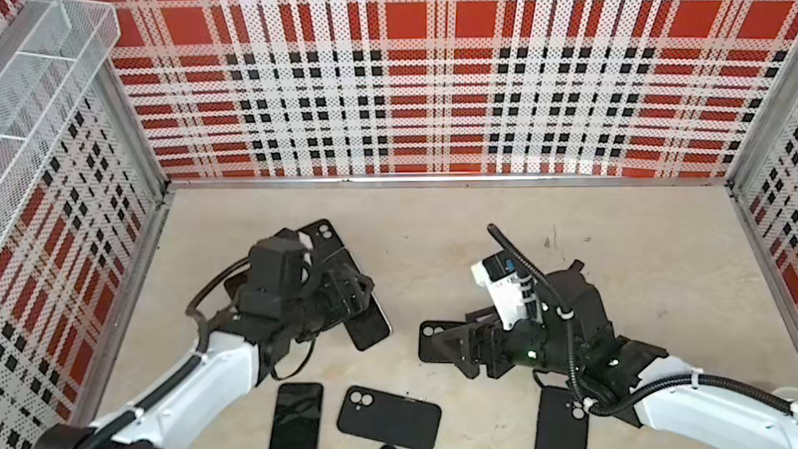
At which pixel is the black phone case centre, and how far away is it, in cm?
(387, 416), 92.0 cm
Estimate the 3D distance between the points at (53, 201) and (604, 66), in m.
0.939
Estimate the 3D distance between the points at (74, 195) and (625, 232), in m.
0.969
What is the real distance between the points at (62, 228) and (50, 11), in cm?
32.5
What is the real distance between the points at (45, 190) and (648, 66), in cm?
101.2
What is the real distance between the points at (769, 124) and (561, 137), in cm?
37.4
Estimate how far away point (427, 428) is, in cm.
91.6
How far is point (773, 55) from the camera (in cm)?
105.6
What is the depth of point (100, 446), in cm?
45.6
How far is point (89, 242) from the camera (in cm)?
103.9
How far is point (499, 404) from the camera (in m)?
0.936
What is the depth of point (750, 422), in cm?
51.0
